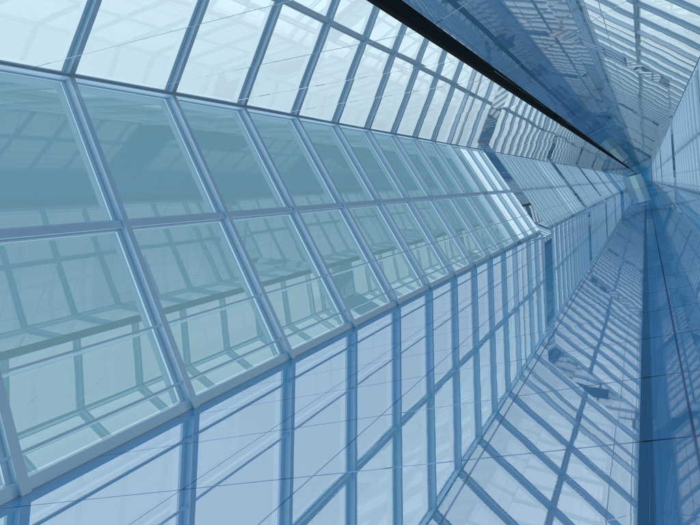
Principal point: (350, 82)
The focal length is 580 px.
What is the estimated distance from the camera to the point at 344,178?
37141 millimetres

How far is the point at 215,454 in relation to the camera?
4.30 metres

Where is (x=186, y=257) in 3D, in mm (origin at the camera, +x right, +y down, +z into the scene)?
(-13132, 14055, 46423)

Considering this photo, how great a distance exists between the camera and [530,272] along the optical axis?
11.1 meters

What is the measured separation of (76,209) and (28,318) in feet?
33.1

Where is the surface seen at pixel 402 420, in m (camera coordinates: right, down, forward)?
(0.36, 2.29, 3.92)

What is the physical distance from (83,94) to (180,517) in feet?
186

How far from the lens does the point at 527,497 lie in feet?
7.88

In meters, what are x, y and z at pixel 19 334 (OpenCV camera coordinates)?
(-28.96, 22.12, 50.70)

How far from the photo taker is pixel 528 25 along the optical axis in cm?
887

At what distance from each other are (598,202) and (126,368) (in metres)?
44.9

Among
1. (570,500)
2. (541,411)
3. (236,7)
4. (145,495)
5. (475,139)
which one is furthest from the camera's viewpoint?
(475,139)

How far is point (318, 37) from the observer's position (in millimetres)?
7249

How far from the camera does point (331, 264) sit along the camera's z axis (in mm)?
36219

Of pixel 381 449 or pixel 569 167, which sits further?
pixel 569 167

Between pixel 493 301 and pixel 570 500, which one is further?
pixel 493 301

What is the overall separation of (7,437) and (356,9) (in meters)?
4.95

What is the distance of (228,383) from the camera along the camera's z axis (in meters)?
7.01

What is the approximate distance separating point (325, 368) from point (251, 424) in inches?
72.5

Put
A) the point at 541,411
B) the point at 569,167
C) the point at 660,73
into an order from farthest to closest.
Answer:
1. the point at 569,167
2. the point at 660,73
3. the point at 541,411

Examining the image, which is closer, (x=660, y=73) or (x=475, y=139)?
(x=660, y=73)

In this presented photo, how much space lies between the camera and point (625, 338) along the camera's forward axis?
177 inches

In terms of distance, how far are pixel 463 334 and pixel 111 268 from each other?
5031 centimetres
